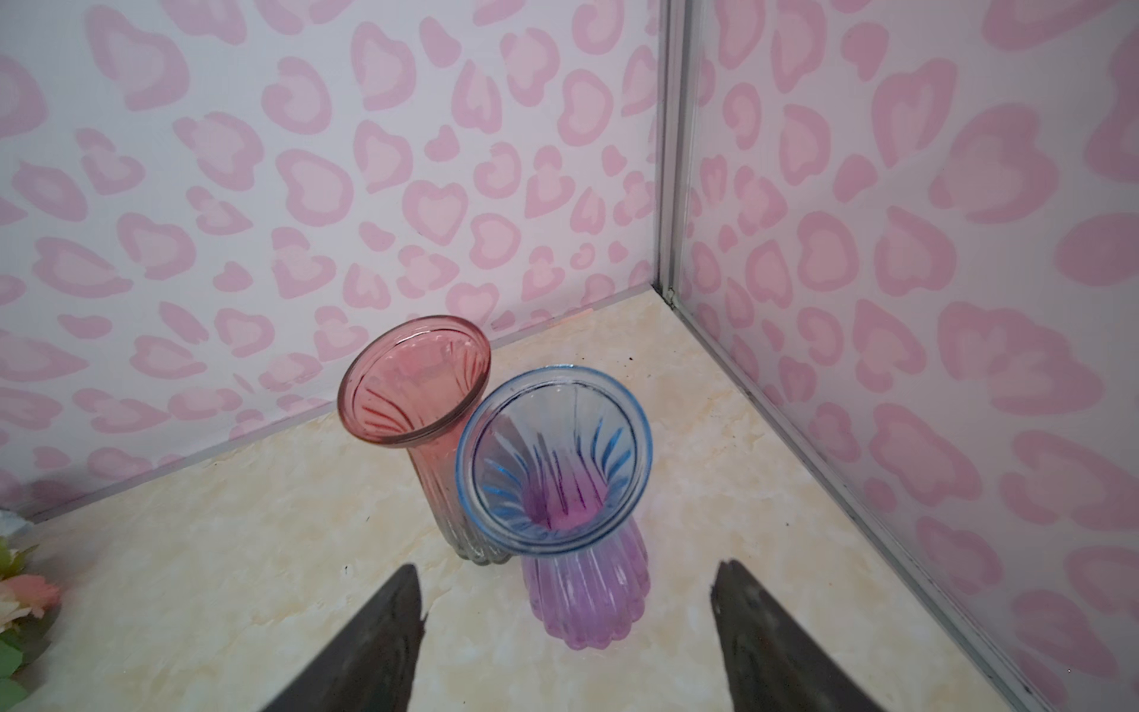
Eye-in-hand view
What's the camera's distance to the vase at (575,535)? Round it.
About 7 in.
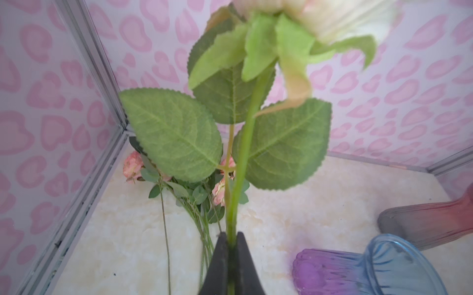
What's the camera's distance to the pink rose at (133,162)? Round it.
About 15 in.
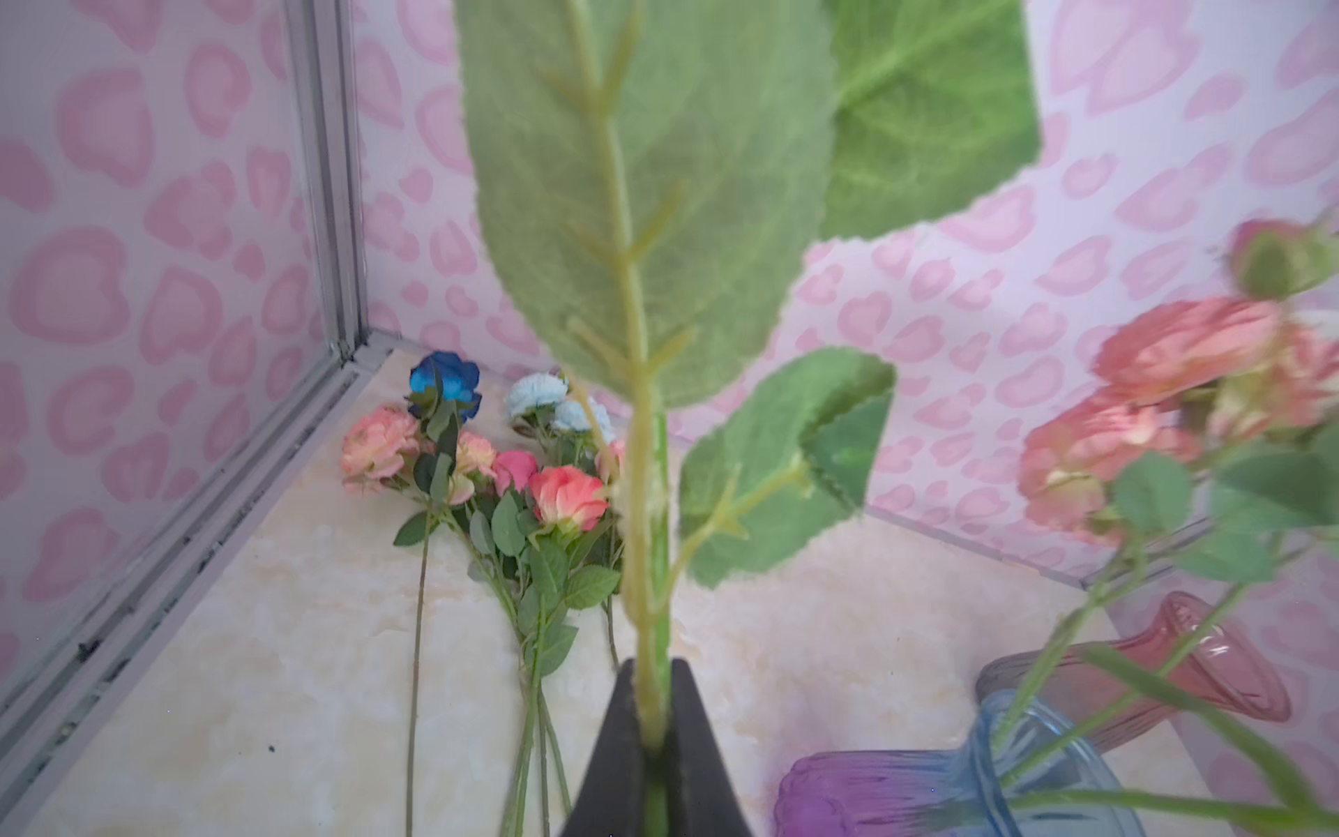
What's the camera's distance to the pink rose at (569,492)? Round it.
About 17 in.
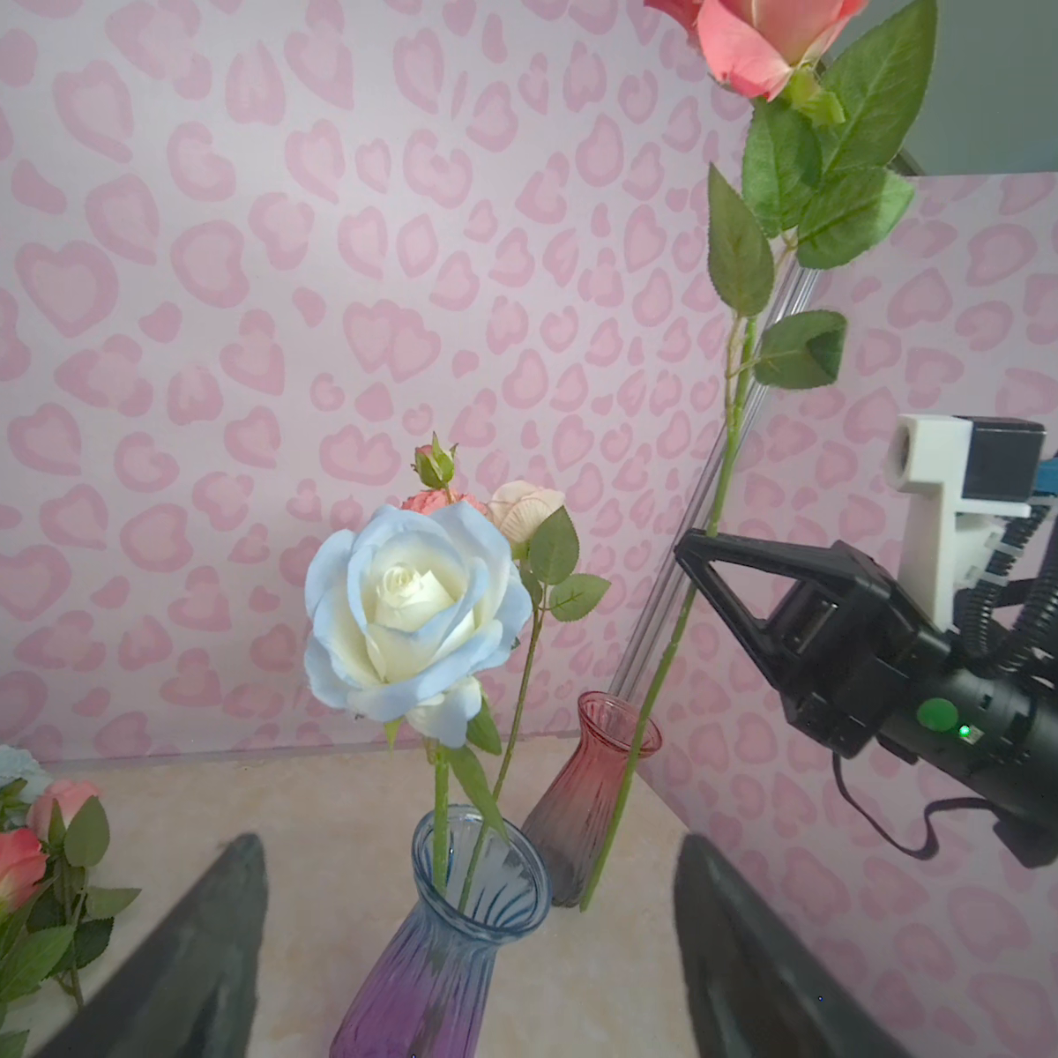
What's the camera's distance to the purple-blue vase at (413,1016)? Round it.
About 16 in.
